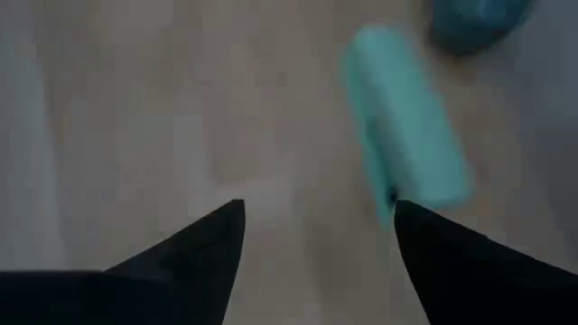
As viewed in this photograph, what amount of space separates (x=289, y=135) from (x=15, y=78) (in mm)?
177

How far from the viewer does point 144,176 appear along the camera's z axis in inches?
6.85

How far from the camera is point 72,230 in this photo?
0.162 meters

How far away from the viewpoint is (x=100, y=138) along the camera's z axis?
0.178m

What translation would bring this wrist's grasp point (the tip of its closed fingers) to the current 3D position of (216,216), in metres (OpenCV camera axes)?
(-0.033, -0.002, -0.021)

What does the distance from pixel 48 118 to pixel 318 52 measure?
0.179 metres

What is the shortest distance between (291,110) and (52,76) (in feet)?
0.507

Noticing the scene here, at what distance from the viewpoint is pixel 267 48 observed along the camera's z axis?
0.207 meters

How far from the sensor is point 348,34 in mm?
217

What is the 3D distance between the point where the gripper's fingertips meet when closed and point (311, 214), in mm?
69

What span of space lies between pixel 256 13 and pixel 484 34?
15.8cm

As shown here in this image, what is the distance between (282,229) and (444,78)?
16.1 centimetres

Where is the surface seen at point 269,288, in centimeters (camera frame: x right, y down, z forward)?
(-1.2, 7.0, 16.3)

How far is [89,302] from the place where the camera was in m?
0.035

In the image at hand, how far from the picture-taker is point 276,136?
0.189m

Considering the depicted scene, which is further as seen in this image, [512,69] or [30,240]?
[512,69]

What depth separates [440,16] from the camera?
194 mm

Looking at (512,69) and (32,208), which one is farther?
(512,69)

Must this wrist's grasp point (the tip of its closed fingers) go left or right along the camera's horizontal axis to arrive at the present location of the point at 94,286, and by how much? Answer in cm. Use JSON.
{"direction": "left", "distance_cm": 3.4}

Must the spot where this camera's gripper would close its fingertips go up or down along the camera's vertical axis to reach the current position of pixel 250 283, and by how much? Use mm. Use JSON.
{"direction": "down", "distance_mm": 48}

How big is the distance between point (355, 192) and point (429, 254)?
0.100 m

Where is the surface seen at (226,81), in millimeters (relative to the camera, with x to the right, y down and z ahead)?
(-43, -54, 196)

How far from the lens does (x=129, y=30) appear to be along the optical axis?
0.201 metres

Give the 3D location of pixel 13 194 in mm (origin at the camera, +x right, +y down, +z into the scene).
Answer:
(-157, 18, 165)
